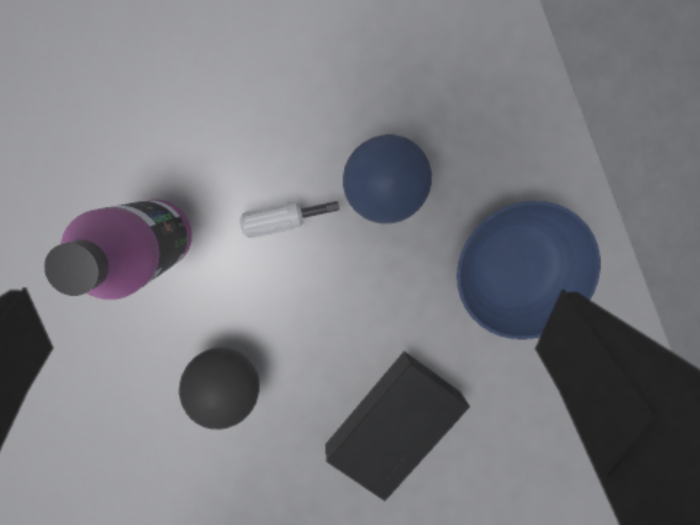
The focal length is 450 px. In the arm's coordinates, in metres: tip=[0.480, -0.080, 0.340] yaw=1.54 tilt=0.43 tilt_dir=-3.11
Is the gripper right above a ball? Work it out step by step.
Ball: at (387, 178)
Where the gripper would land: (307, 208)
Error right in the picture ≈ 0.055 m
Error up in the picture ≈ 0.025 m
Picture right, in the arm's axes = (cos(yaw), sin(yaw)) = (cos(1.54), sin(1.54)) = (0.031, 1.000)
Picture up, in the arm's axes = (-sin(yaw), cos(yaw)) = (-1.000, 0.031)
Move = error right · picture right + error up · picture up = 0.055 · (0.031, 1.000) + 0.025 · (-1.000, 0.031) = (-0.023, 0.056) m
New position = tip + move = (0.480, -0.080) + (-0.023, 0.056) = (0.457, -0.024) m
Distance to move = √((-0.023)² + 0.056²) = 0.061 m
Lined up (within 0.02 m)? 0.061 ≥ 0.02, so no
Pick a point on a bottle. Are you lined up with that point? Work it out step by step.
Bottle: at (118, 250)
Where the gripper would land: (307, 208)
Error right in the picture ≈ -0.113 m
Error up in the picture ≈ -0.016 m
Picture right, in the arm's axes = (cos(yaw), sin(yaw)) = (cos(1.54), sin(1.54)) = (0.031, 1.000)
Picture up, in the arm's axes = (-sin(yaw), cos(yaw)) = (-1.000, 0.031)
Move = error right · picture right + error up · picture up = -0.113 · (0.031, 1.000) + (-0.016) · (-1.000, 0.031) = (0.012, -0.113) m
New position = tip + move = (0.480, -0.080) + (0.012, -0.113) = (0.492, -0.193) m
Distance to move = √(0.012² + (-0.113)²) = 0.114 m
Lined up (within 0.02 m)? 0.114 ≥ 0.02, so no
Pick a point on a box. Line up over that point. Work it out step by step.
Box: at (395, 426)
Where the gripper would land: (307, 208)
Error right in the picture ≈ 0.078 m
Error up in the picture ≈ -0.187 m
Picture right, in the arm's axes = (cos(yaw), sin(yaw)) = (cos(1.54), sin(1.54)) = (0.031, 1.000)
Picture up, in the arm's axes = (-sin(yaw), cos(yaw)) = (-1.000, 0.031)
Move = error right · picture right + error up · picture up = 0.078 · (0.031, 1.000) + (-0.187) · (-1.000, 0.031) = (0.189, 0.072) m
New position = tip + move = (0.480, -0.080) + (0.189, 0.072) = (0.669, -0.008) m
Distance to move = √(0.189² + 0.072²) = 0.202 m
Lined up before moving (within 0.02 m)? 0.202 ≥ 0.02, so no
